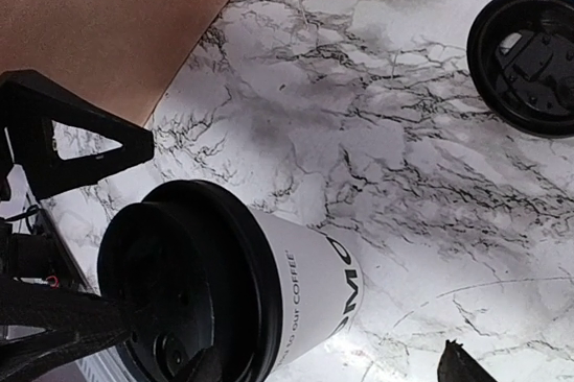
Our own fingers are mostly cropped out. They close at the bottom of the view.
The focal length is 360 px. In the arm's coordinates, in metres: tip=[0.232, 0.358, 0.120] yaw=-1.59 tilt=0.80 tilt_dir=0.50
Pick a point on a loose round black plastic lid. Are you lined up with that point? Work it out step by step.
Loose round black plastic lid: at (546, 63)
Where the gripper would land if lowered vertically: (417, 315)
Offset right in the image: about 0.090 m
Offset up in the image: about 0.133 m
Image right, in the arm's axes = (cos(yaw), sin(yaw)) = (cos(-1.59), sin(-1.59)) = (-0.019, -1.000)
Image up, in the arm's axes = (-sin(yaw), cos(yaw)) = (1.000, -0.019)
Move = offset right * image right + offset up * image up = 0.090 * (-0.019, -1.000) + 0.133 * (1.000, -0.019) = (0.131, -0.093) m
Goal = tip + move = (0.232, 0.358) + (0.131, -0.093) = (0.363, 0.265) m
Distance to move = sqrt(0.131^2 + (-0.093)^2) = 0.161 m
Lined up (within 0.02 m)? 0.161 >= 0.02, so no
